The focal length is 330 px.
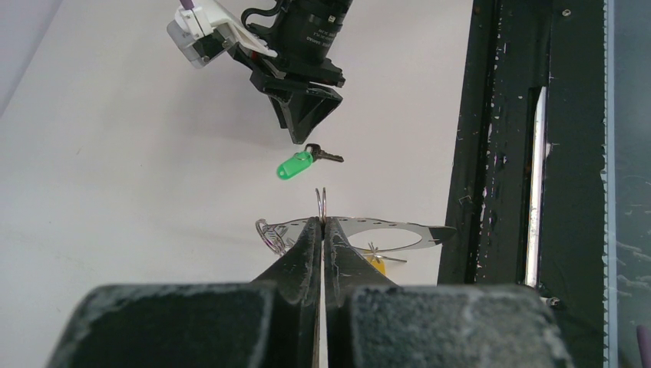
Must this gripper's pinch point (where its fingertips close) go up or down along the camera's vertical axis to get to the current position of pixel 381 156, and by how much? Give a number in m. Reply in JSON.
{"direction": "up", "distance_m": 0.053}

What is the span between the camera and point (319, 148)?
0.421 meters

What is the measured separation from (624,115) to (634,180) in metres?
0.076

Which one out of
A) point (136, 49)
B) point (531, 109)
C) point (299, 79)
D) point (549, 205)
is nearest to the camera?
point (299, 79)

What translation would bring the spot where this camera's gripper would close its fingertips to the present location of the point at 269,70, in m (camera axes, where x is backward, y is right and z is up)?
(-0.140, -0.050, 0.119)

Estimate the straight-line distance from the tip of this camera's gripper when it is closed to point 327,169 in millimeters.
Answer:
265

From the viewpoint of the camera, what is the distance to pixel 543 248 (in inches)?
13.35

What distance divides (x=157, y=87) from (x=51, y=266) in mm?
289

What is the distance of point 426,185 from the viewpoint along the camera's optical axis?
1.266 feet

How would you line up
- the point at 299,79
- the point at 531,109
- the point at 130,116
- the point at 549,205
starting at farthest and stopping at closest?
the point at 130,116 > the point at 531,109 > the point at 549,205 > the point at 299,79

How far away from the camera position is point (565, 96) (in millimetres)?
380

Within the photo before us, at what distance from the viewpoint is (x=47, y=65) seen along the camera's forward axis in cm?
55.3

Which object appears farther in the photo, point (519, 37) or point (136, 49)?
point (136, 49)

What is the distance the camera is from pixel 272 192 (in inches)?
16.34

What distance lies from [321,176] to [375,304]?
0.379 meters

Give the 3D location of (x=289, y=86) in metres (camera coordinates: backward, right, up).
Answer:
(-0.302, -0.034, 0.091)

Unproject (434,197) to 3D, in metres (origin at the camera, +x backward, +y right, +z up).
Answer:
(-0.380, 0.124, -0.014)

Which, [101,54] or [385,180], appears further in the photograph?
[101,54]

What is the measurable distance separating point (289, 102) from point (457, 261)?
0.803 feet

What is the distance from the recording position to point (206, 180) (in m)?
0.437

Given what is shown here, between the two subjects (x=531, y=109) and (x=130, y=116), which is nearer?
(x=531, y=109)

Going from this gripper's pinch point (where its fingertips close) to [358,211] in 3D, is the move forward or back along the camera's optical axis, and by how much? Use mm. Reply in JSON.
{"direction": "forward", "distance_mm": 240}

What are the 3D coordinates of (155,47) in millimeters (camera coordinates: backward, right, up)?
(-524, -275, 222)

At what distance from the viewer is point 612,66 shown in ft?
1.252

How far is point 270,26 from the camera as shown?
33.1 cm

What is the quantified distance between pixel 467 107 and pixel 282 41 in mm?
244

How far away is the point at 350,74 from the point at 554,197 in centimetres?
28.5
